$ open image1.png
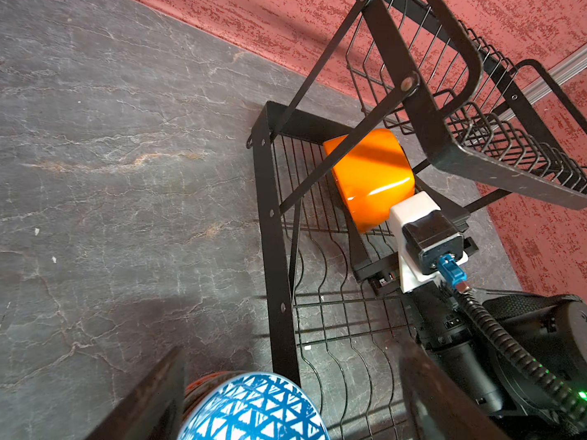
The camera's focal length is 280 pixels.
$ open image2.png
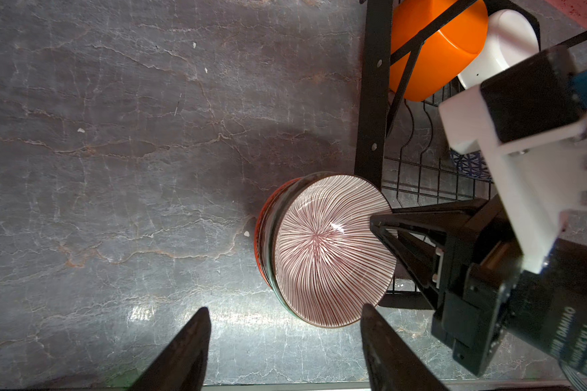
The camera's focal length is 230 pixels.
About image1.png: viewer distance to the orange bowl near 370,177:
295 mm
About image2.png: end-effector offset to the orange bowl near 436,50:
160 mm to the right, 104 mm up and 212 mm forward
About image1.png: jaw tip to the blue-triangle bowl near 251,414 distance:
137 mm
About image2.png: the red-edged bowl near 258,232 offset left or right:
25 mm to the left
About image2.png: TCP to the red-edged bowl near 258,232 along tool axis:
102 mm
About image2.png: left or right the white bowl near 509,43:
Right
